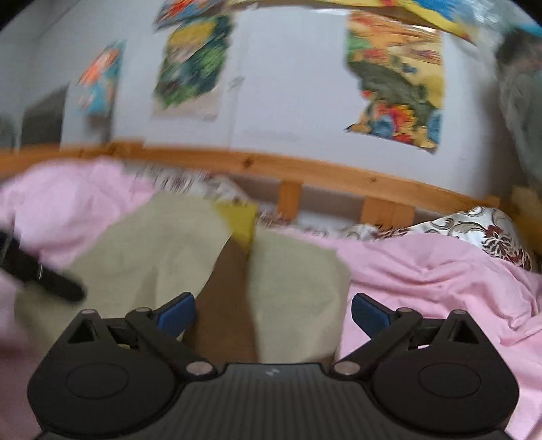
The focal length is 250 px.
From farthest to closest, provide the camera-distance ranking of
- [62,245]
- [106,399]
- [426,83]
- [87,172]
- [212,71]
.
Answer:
[212,71]
[426,83]
[87,172]
[62,245]
[106,399]

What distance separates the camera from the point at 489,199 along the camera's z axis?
43.6cm

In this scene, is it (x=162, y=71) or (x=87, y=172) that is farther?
(x=162, y=71)

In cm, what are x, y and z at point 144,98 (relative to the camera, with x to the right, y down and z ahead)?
(-44.4, -46.5, 67.7)

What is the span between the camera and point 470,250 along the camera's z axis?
29.6 cm

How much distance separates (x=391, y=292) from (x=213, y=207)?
9.73 inches

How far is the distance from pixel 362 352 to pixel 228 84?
28.35 inches

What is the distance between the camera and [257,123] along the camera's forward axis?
2.005 feet

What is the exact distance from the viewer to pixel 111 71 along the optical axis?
2.050ft

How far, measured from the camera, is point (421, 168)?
0.521m

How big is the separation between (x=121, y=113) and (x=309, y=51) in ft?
2.241

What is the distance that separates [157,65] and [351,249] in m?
0.824

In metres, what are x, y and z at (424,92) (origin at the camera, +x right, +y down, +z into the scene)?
(0.369, -0.353, 0.464)

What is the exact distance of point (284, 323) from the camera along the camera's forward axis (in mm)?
206

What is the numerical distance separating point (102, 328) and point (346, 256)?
1.214 feet

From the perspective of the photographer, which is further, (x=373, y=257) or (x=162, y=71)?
(x=162, y=71)

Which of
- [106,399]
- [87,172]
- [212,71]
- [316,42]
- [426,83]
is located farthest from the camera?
[212,71]

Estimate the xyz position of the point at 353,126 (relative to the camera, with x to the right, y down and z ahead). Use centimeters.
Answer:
(19.0, -26.3, 54.6)

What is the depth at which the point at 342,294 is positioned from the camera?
262mm

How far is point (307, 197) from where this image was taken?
573mm

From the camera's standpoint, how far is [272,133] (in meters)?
0.608

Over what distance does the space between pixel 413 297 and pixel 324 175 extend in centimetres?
33.2

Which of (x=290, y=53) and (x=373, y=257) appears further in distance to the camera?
(x=290, y=53)
